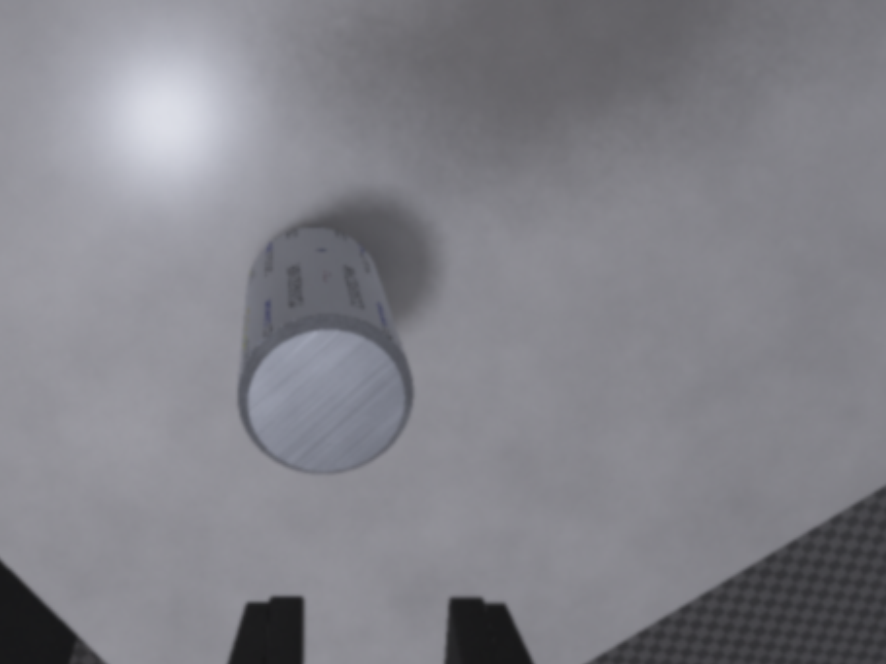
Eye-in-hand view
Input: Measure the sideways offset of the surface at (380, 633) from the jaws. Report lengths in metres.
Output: 0.025 metres right or so.
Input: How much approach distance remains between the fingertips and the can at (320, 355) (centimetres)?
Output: Still 17.8 centimetres.
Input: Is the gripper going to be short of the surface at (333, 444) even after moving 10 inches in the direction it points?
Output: No
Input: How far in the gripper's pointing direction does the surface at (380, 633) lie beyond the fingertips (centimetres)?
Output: 30.0 centimetres or so.
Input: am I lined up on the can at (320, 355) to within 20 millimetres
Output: No
